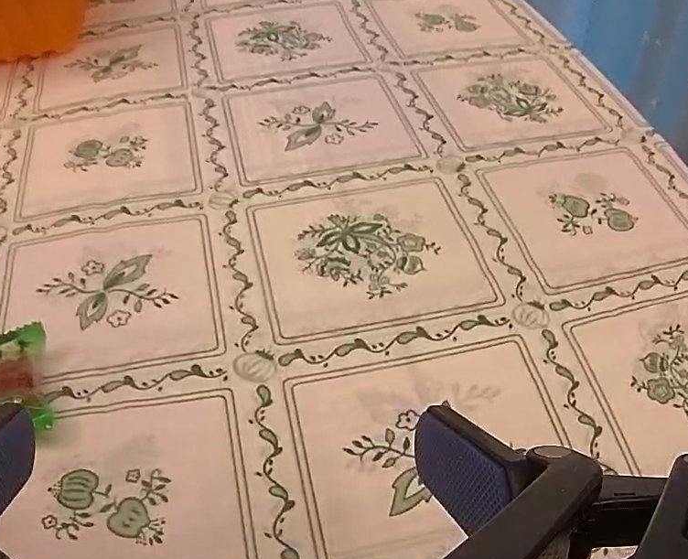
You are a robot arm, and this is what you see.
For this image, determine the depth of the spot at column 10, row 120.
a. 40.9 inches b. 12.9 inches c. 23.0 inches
b. 12.9 inches
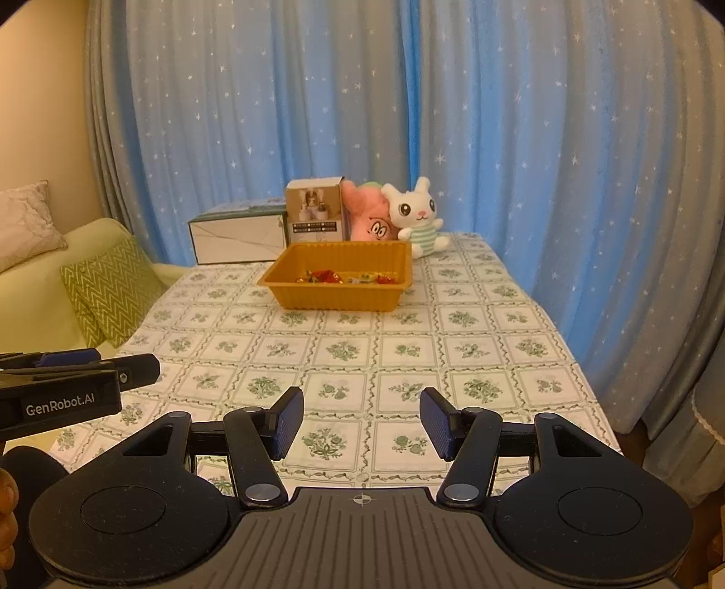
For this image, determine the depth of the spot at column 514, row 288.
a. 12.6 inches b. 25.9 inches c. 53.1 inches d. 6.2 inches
b. 25.9 inches
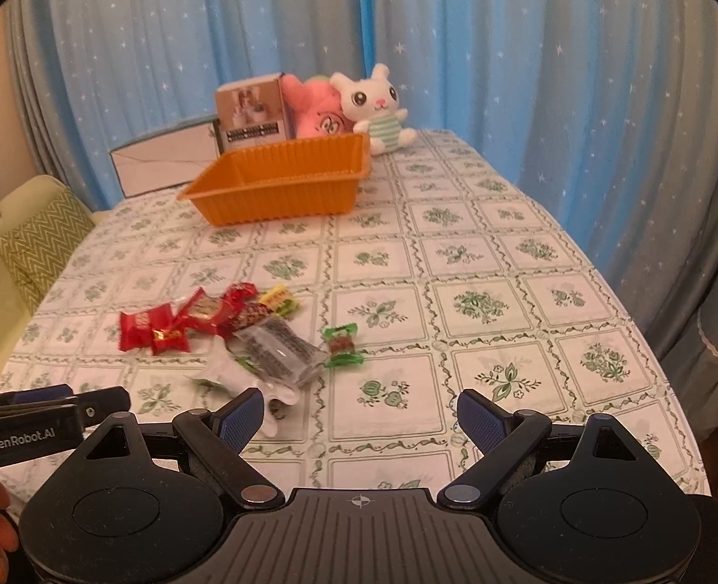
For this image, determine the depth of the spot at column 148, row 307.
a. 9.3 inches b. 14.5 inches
b. 14.5 inches
